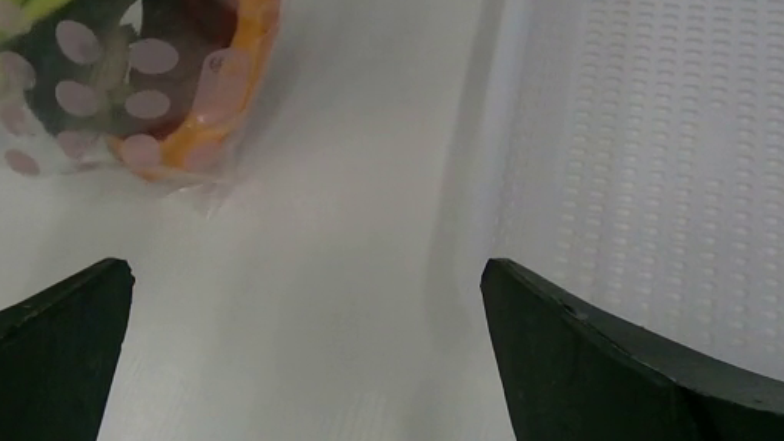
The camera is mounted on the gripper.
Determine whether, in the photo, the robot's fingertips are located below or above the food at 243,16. below
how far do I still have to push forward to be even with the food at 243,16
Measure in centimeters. 19.7
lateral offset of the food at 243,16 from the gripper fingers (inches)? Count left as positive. +1.4
